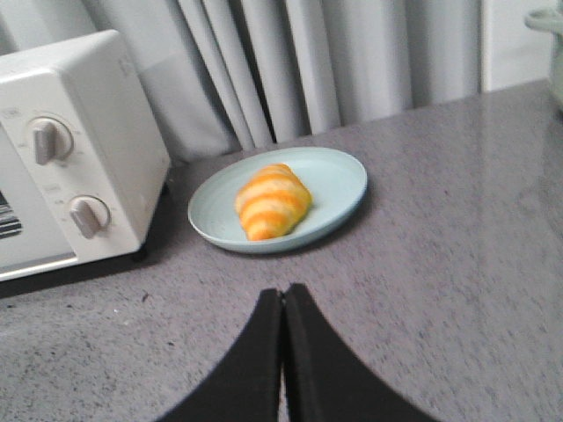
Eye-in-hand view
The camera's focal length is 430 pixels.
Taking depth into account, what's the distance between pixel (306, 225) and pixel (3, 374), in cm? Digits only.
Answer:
29.0
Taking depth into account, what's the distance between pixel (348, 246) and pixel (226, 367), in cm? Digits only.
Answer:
33.3
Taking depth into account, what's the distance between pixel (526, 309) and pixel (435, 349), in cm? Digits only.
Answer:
7.2
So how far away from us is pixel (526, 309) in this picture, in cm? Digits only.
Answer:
29.9
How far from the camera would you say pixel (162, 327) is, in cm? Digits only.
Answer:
36.1
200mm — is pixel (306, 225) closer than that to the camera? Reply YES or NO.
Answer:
NO.
